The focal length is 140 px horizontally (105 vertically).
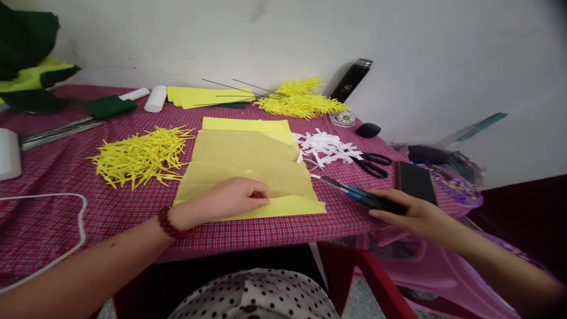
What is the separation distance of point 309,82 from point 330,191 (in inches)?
19.34

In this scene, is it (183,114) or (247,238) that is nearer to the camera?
(247,238)

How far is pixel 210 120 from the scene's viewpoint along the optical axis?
380mm

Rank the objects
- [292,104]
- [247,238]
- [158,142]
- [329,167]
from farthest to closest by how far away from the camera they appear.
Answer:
[292,104]
[329,167]
[158,142]
[247,238]

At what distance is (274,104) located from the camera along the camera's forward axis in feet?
1.535

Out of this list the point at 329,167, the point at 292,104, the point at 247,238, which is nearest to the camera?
the point at 247,238

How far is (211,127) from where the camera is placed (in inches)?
14.13

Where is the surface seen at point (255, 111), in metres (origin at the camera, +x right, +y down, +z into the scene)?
(-0.095, -0.211, 0.470)

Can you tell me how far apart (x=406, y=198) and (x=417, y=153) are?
1.434m

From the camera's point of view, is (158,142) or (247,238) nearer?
(247,238)

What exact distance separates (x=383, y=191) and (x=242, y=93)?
53.8 centimetres

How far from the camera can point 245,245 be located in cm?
20.7

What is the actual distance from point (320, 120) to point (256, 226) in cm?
46.8

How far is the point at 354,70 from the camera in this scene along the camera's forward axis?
0.513 metres

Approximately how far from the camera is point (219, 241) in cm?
19.6

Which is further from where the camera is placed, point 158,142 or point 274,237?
point 158,142

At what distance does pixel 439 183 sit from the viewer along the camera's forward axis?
785 mm

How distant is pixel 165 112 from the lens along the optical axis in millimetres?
365

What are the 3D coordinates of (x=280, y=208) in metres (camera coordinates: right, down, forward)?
(-0.007, 0.109, 0.242)

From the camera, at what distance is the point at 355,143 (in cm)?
47.2

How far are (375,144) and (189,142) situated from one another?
0.534 metres

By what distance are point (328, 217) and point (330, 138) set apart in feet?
0.824

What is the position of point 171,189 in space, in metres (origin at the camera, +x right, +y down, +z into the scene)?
(-0.199, 0.070, 0.227)
